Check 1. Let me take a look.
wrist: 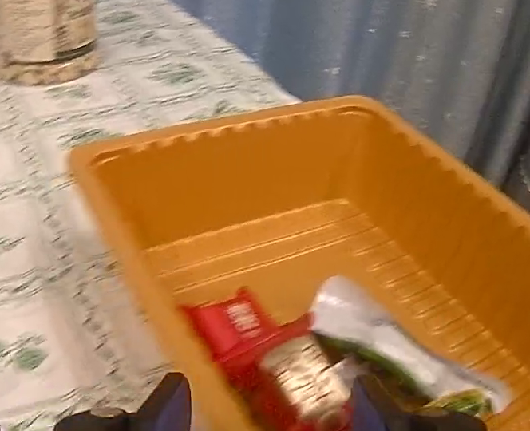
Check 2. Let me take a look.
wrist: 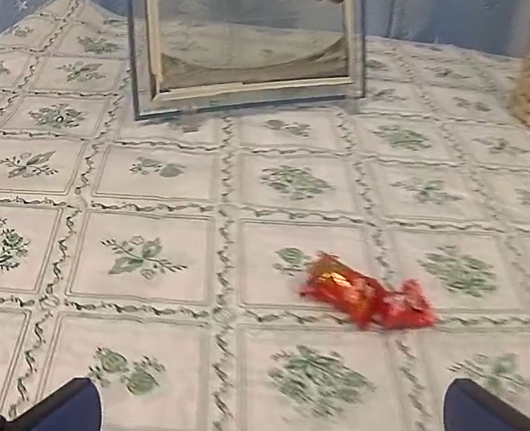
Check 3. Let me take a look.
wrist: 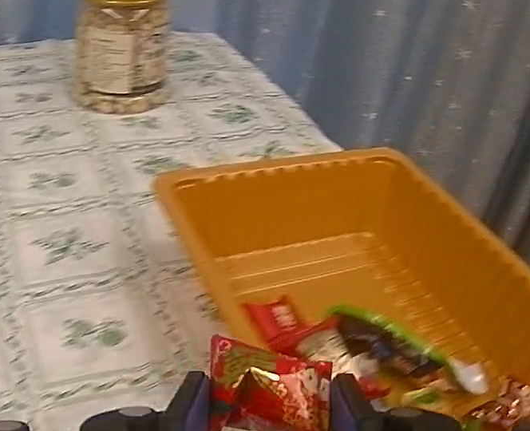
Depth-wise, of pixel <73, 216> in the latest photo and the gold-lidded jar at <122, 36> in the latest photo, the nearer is pixel <73, 216> in the latest photo.
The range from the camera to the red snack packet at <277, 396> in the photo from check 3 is six inches.
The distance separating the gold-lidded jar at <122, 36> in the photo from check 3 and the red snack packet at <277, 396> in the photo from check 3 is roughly nineteen inches.
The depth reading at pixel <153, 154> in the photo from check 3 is twenty-one inches.
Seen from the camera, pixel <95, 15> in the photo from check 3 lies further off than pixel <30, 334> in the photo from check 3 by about eight inches.
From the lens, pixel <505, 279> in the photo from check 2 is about fifteen inches away.
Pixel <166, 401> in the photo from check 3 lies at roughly thirteen inches from the camera.
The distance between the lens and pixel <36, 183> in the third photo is nineteen inches.
